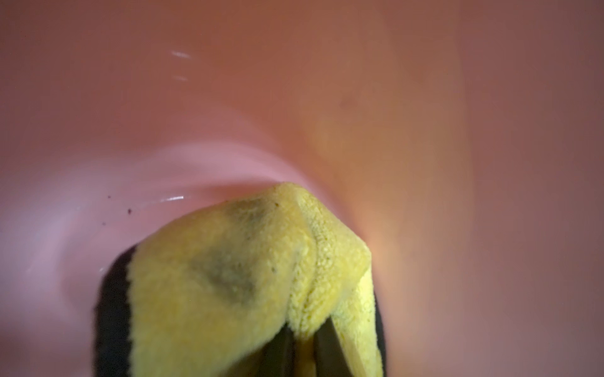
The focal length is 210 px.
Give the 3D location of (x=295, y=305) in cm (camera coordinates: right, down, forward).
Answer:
(-0.2, 4.3, 8.2)

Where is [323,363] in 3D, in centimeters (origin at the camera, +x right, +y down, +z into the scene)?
(0.7, 5.2, 6.7)

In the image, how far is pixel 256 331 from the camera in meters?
0.078

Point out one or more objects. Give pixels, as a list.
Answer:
- cloth (249,277)

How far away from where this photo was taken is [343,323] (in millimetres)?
93

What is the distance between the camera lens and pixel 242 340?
0.254 ft

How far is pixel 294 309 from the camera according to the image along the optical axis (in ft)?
0.269

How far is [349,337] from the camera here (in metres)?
0.094

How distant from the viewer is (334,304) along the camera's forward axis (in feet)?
0.286

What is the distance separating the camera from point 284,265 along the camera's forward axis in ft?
0.280

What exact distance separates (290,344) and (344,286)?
0.032m

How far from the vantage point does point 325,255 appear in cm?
9.8
